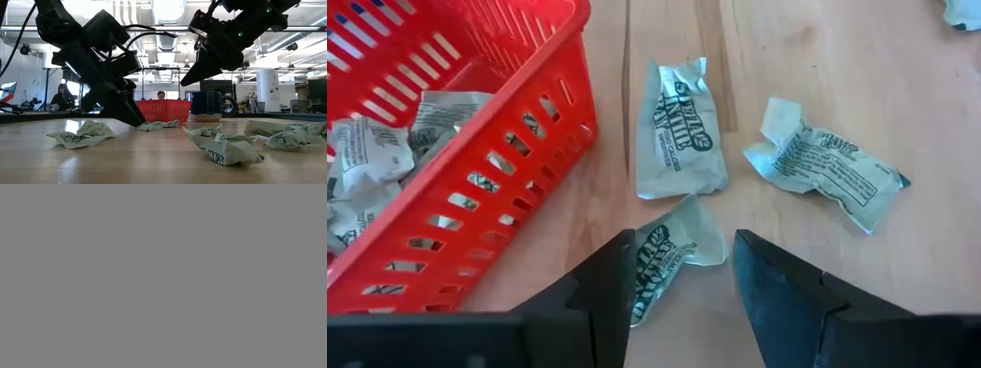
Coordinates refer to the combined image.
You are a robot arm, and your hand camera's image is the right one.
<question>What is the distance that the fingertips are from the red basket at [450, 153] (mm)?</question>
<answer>72 mm.</answer>
